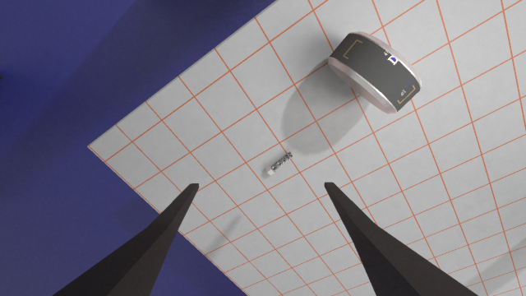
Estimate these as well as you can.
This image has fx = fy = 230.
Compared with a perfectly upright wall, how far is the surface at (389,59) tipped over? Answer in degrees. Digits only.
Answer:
71
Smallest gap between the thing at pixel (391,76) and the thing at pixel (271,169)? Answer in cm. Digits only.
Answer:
11
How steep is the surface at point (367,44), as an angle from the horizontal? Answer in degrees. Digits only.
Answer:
49
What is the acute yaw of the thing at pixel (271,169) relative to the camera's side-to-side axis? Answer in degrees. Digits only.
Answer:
43
